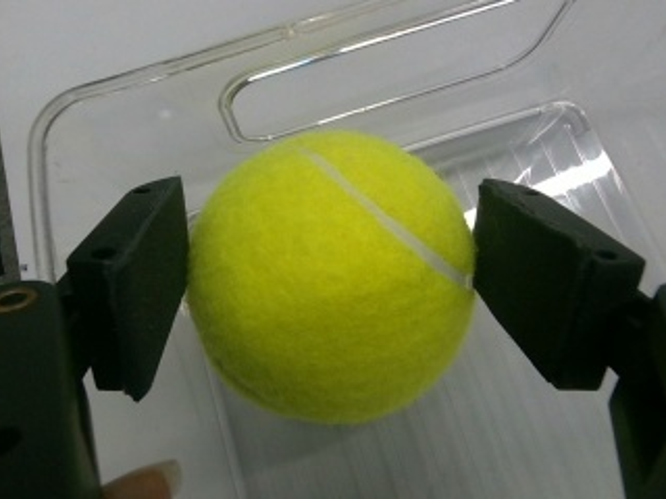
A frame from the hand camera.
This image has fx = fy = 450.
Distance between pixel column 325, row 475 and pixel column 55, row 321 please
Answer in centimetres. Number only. 9.5
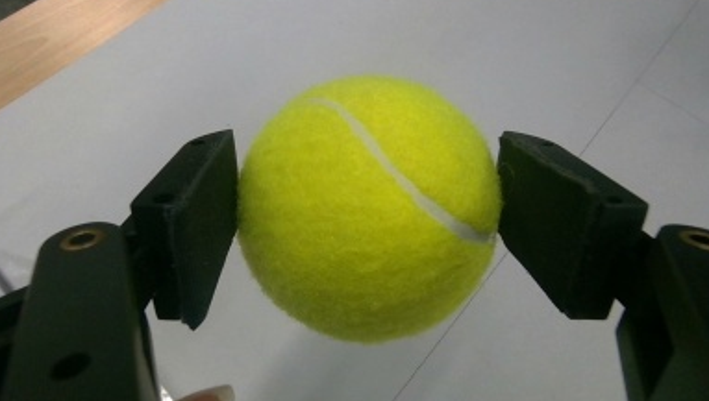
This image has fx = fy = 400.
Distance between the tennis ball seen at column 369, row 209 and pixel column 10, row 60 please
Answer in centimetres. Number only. 36.2
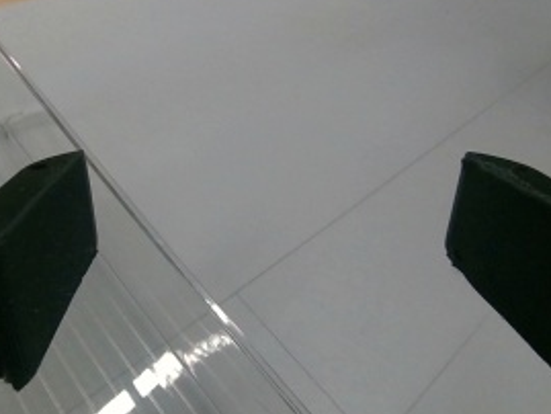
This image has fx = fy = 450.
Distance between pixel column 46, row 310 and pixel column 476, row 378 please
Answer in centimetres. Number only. 20.8
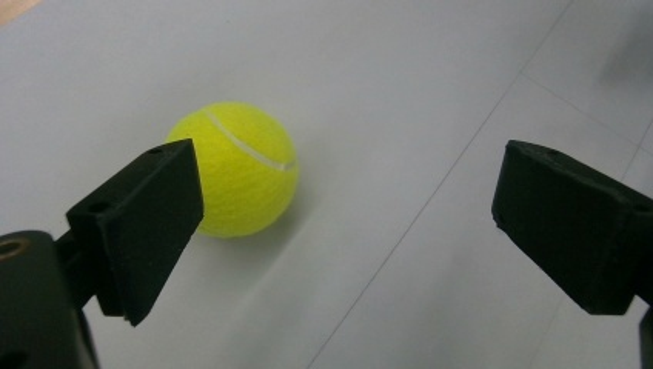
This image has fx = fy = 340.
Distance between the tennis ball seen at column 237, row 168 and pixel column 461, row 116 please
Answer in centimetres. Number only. 16.2
